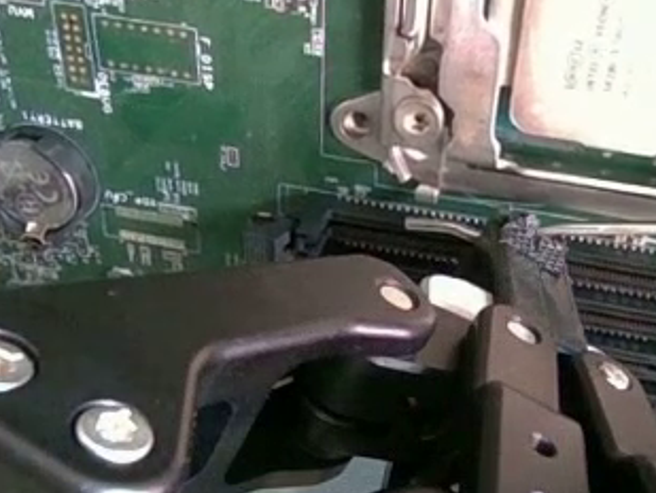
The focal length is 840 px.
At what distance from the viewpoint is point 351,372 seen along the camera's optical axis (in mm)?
108

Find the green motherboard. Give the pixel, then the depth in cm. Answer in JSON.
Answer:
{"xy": [198, 11], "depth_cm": 15.8}

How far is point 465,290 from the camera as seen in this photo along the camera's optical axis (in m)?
0.129

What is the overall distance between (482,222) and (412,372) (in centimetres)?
5.6

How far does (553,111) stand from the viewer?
13.8 centimetres

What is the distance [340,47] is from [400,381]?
68mm

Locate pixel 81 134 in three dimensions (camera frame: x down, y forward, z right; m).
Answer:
(-0.022, 0.179, -0.048)

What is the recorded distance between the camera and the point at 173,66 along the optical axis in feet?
0.541

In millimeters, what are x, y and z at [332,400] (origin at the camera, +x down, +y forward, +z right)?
(20, 111, 1)

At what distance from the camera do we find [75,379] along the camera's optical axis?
0.078 metres

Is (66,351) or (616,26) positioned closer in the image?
(66,351)

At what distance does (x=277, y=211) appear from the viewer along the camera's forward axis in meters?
0.174

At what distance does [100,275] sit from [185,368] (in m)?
0.118

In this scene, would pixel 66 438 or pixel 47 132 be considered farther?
pixel 47 132

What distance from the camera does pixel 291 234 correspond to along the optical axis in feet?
0.521

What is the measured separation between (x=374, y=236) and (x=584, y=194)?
0.041 meters

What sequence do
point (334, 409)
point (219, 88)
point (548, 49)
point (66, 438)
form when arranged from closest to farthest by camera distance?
point (66, 438), point (334, 409), point (548, 49), point (219, 88)

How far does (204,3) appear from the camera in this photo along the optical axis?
0.157 metres
